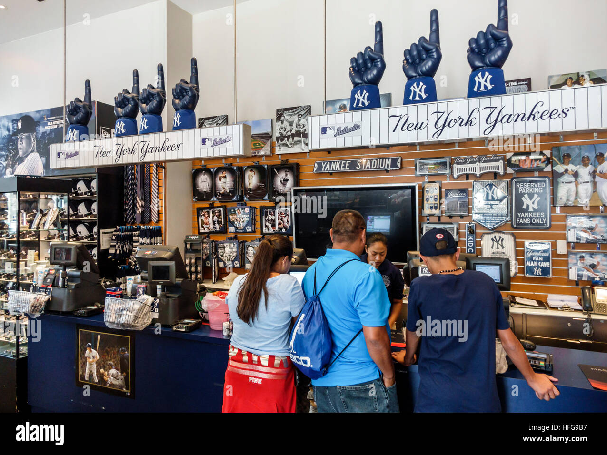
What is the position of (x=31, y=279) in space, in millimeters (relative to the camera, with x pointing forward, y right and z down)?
(4048, -3066, 583)

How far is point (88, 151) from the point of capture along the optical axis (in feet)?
11.8

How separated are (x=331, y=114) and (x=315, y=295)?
1.34m

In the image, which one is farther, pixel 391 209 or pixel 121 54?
pixel 121 54

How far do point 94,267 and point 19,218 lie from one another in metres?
0.89

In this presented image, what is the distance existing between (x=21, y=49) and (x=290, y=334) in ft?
25.6

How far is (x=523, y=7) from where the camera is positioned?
4129 mm

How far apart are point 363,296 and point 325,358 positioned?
38 centimetres

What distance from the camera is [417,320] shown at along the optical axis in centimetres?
186

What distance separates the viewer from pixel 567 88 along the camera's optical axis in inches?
81.1

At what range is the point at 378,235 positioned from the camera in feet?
10.2

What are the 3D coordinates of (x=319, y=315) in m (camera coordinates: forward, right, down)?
(1.88, 0.08, 0.46)

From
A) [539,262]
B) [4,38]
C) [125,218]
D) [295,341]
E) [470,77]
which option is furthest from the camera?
[4,38]

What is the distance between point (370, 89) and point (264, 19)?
3.71 m

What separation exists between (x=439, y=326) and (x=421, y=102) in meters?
1.45

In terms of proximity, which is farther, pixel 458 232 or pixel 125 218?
pixel 125 218

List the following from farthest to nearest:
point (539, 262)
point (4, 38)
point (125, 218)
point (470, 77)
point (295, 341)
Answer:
point (4, 38)
point (125, 218)
point (539, 262)
point (470, 77)
point (295, 341)

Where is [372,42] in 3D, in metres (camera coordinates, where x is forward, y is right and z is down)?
(4.78, 0.91, -2.45)

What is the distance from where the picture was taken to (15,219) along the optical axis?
384 centimetres

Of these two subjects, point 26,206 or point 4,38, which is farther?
point 4,38

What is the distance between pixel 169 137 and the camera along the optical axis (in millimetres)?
3157

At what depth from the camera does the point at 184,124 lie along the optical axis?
3.20 m

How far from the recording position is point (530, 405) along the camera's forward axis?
1.93m
